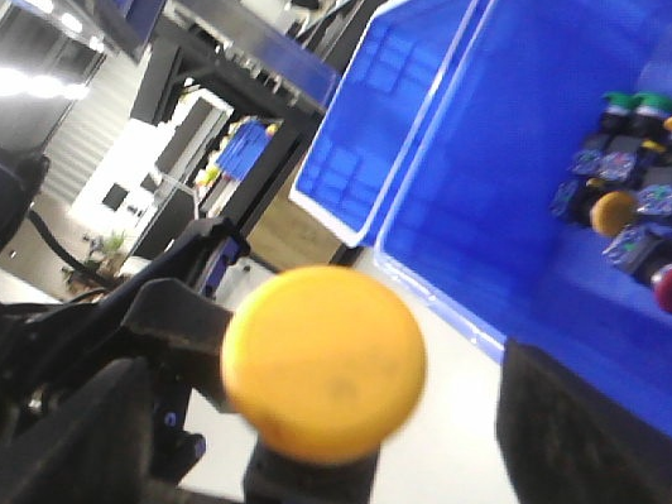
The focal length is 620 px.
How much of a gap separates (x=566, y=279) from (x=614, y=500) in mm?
513

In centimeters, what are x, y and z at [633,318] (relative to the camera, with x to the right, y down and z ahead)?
(22.2, 5.0, 48.1)

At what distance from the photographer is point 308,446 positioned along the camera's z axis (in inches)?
4.18

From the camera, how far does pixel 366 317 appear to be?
116 millimetres

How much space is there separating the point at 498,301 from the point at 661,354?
0.512ft

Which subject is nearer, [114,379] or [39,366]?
[114,379]

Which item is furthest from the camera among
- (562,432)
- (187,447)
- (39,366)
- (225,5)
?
(225,5)

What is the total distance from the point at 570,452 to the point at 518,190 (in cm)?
50.9

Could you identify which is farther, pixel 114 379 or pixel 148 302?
pixel 148 302

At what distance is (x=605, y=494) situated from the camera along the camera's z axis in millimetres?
81

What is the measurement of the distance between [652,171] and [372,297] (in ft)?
1.426

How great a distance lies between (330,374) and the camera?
11.0 centimetres

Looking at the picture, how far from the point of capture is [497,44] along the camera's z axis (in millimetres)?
543

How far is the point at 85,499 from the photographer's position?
0.287 ft

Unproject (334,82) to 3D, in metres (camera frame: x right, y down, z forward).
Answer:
(-0.003, -0.275, 1.001)

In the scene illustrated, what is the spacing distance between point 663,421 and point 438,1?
55.0 centimetres

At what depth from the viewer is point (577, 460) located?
0.089 metres

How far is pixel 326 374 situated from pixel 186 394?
0.118 metres

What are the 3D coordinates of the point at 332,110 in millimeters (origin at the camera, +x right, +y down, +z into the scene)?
(-5, -221, 965)

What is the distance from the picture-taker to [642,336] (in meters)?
0.468

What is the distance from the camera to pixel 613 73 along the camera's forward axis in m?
0.573

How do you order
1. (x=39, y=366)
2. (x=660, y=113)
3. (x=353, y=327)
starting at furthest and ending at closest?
(x=660, y=113) > (x=39, y=366) > (x=353, y=327)

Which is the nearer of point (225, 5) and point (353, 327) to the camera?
point (353, 327)
